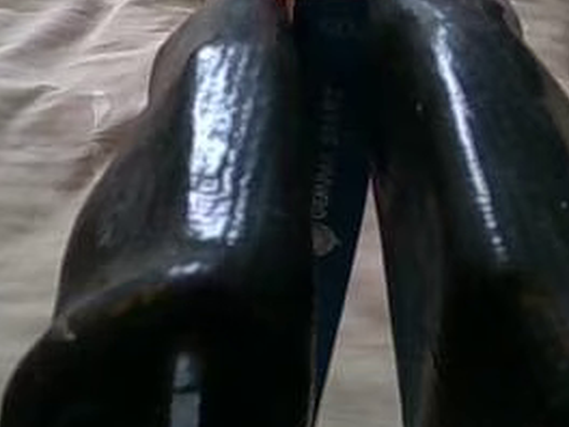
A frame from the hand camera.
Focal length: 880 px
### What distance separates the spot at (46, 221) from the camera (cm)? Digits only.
41.3

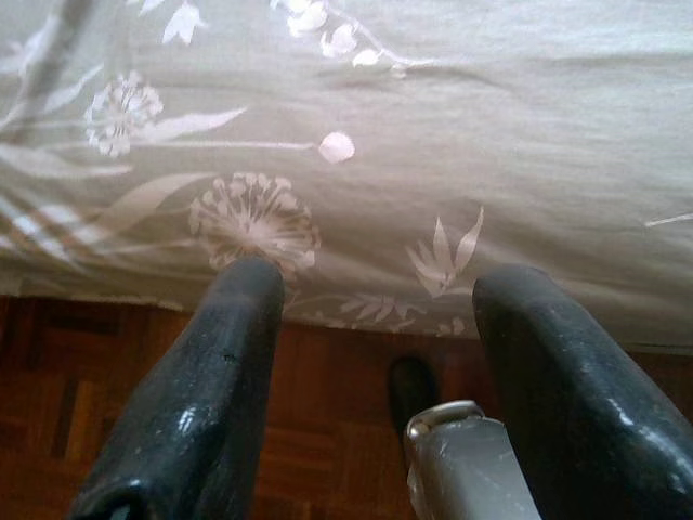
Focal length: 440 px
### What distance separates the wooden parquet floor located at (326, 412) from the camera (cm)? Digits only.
70.5

